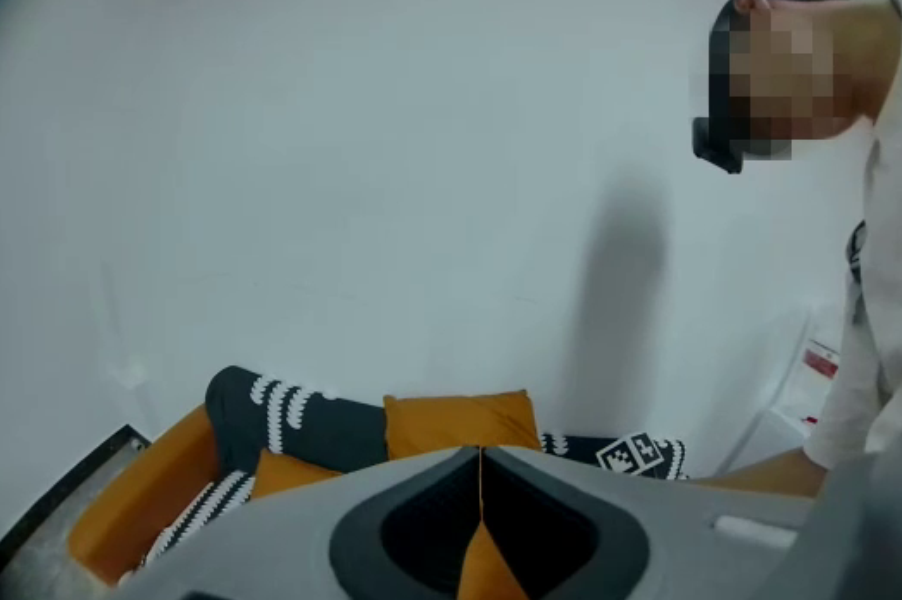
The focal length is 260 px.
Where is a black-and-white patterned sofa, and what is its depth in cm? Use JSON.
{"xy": [300, 419], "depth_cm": 60.1}
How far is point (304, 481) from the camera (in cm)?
53.3
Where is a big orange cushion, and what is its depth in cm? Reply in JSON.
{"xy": [459, 423], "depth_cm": 55.4}
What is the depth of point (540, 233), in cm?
54.7
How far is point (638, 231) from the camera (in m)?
0.548
